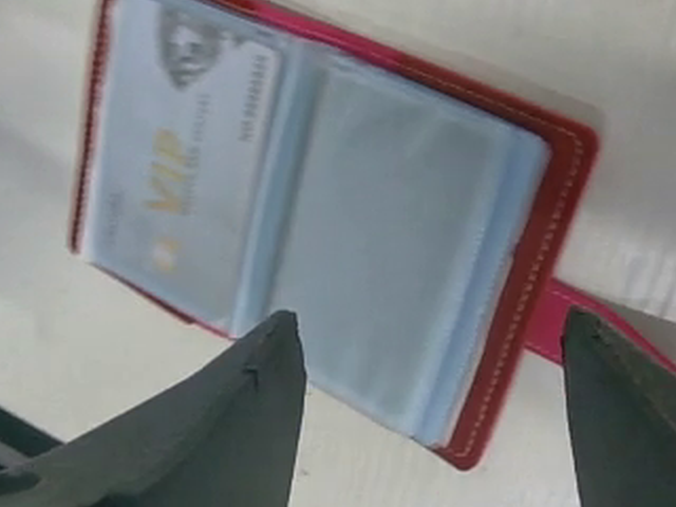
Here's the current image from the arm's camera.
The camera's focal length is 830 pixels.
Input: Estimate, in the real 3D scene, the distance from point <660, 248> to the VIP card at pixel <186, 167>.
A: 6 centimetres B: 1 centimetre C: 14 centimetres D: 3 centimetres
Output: C
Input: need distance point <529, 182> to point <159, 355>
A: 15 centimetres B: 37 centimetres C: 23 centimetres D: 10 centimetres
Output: A
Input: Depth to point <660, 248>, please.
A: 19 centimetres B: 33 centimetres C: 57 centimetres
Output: A
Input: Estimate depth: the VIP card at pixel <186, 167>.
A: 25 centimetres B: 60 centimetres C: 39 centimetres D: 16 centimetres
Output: A
